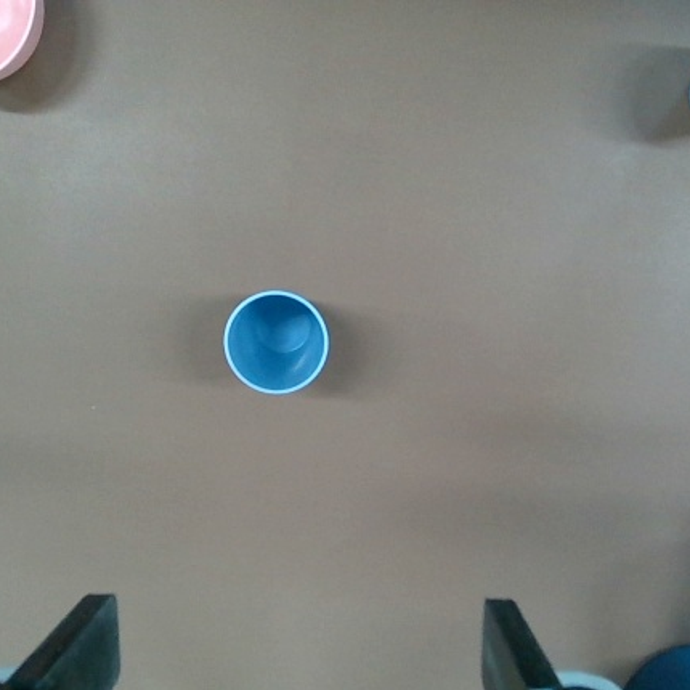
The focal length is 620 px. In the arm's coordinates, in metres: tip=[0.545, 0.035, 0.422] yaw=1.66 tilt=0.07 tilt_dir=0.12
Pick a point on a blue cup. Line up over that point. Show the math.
Blue cup: pixel (276, 336)
Spot straight below the gripper: (329, 366)
Gap right in the image ≈ -0.049 m
Gap up in the image ≈ 0.029 m
Image right, in the arm's axes = (cos(yaw), sin(yaw)) = (cos(1.66), sin(1.66)) = (-0.089, 0.996)
Image up, in the arm's axes = (-sin(yaw), cos(yaw)) = (-0.996, -0.089)
Move = gap right × image right + gap up × image up = -0.049 × (-0.089, 0.996) + 0.029 × (-0.996, -0.089) = (-0.025, -0.051) m
New position = tip + move = (0.545, 0.035) + (-0.025, -0.051) = (0.520, -0.016) m
Distance to move = √((-0.025)² + (-0.051)²) = 0.057 m
Lined up already (within 0.02 m)? 0.057 ≥ 0.02, so no
